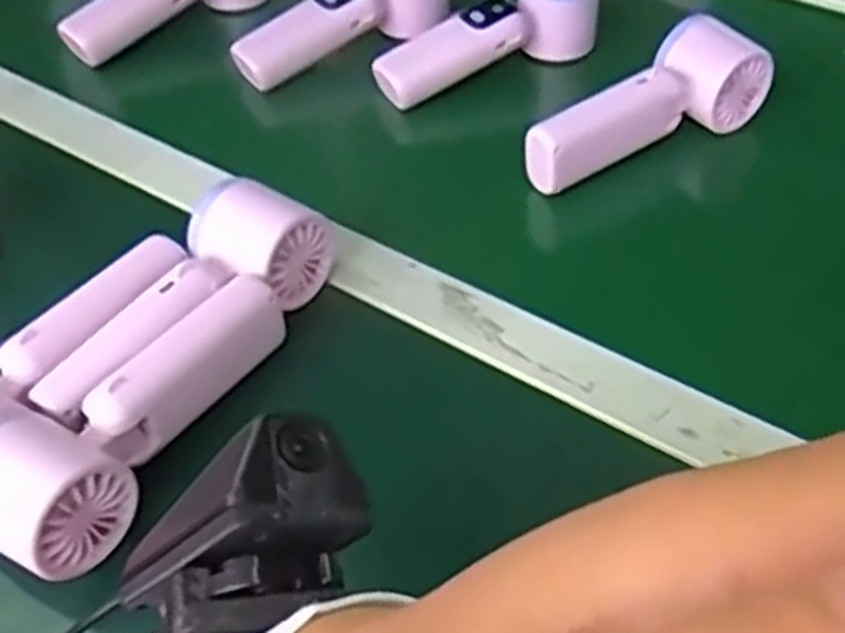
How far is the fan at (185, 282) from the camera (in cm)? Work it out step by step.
Edge pixels: (284, 195), (71, 425)
Actual span ≈ 15.6 cm
Apparent span = √((284 - 71)² + (425 - 195)²) = 313 px
Focal length ≈ 930 px
Distance from the camera = focal length × actual span / apparent span = 930 × 15.6 / 313 = 46.4 cm
